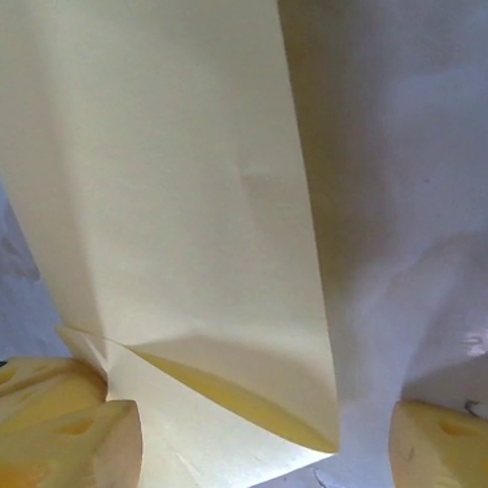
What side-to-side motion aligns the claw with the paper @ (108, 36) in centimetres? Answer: 2.8 cm left.
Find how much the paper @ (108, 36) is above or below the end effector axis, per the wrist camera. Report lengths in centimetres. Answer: The paper @ (108, 36) is 6.3 cm up.
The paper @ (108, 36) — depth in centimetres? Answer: About 9.3 cm from the camera.
